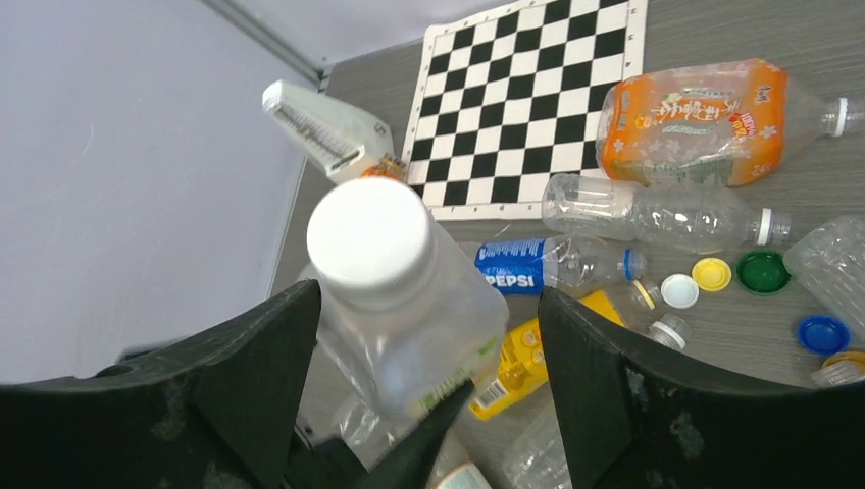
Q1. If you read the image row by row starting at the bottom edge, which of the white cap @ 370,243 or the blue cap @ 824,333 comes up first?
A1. the blue cap

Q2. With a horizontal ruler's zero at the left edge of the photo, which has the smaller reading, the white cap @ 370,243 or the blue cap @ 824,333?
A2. the white cap

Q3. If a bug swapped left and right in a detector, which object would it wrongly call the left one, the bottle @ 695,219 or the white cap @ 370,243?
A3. the bottle

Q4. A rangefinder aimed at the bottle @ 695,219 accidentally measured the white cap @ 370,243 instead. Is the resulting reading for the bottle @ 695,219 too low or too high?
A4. too low

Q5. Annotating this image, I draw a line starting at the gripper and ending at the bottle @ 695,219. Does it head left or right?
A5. right

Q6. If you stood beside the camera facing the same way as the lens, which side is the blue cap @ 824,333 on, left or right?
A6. right

